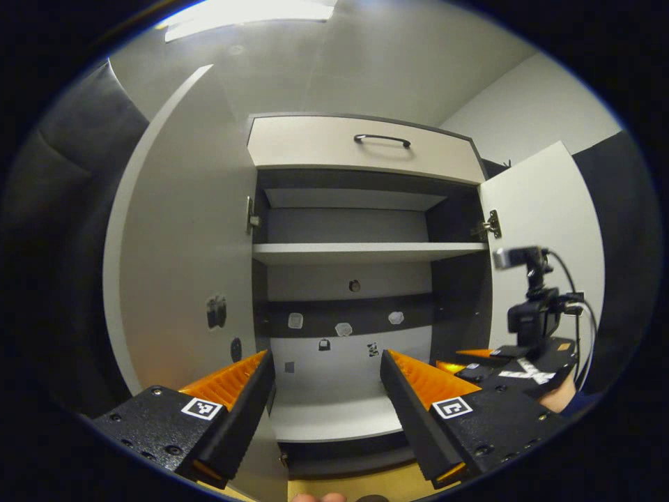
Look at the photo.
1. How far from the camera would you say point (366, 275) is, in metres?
approximately 0.63 metres
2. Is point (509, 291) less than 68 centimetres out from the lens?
yes
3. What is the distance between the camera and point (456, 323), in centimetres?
approximately 51 centimetres
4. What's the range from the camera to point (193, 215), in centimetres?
approximately 15 centimetres
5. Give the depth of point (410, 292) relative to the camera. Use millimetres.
approximately 639 millimetres
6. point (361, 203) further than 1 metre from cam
no
